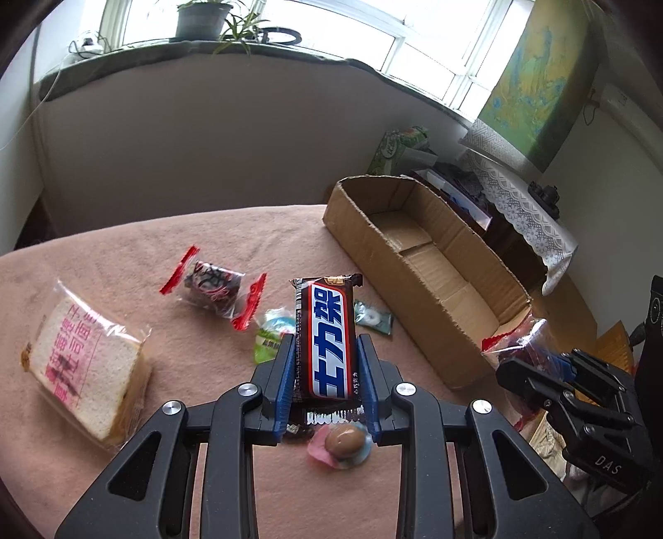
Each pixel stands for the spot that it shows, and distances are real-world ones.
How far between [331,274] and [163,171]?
595mm

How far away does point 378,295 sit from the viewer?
0.271 metres

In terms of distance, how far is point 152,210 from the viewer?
0.613 meters

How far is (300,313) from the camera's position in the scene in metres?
0.118

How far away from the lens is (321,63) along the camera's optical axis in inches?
19.62

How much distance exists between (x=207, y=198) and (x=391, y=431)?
0.785 m

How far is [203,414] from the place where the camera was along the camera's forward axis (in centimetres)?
6.8

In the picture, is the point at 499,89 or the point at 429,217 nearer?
the point at 429,217

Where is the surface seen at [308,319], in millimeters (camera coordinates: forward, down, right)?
(115, 20, -8)

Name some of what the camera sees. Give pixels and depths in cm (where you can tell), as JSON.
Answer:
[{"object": "wrapped sandwich", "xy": [86, 365]}, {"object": "green jelly cup", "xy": [269, 336], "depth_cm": 19.1}, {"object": "red-edged cake packet", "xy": [213, 285], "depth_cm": 18.9}, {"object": "box", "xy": [352, 236], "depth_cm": 27.2}, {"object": "pink tablecloth", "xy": [124, 245], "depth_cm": 20.6}, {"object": "small green packet", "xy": [373, 317], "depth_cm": 24.5}]

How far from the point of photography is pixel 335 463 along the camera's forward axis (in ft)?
0.487

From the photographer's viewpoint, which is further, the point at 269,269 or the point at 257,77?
the point at 257,77

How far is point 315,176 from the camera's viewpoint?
2.696 ft

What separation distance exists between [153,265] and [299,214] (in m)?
0.188

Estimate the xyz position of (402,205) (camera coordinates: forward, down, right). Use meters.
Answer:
(0.387, -0.114, 0.122)

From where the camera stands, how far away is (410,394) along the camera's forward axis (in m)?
0.075

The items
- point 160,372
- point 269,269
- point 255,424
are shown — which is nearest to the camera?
point 255,424

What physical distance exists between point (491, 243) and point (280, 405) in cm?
153.9
